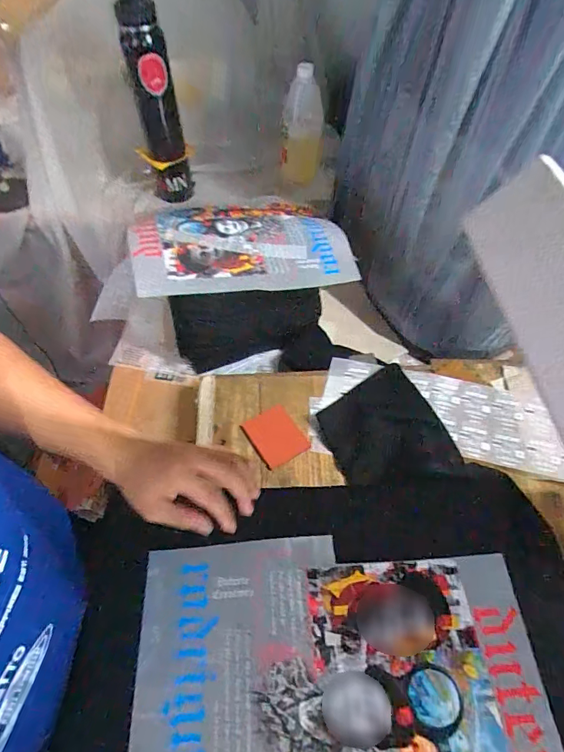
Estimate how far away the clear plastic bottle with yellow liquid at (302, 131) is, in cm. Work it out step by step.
Edges: (305, 61), (300, 185)
Physical size ≈ 27.5 cm
Apparent size = √((305 − 300)² + (185 − 61)²) = 124 px
Focal length ≈ 420 px
Distance = focal length × physical size / apparent size = 420 × 27.5 / 124 = 93.1 cm
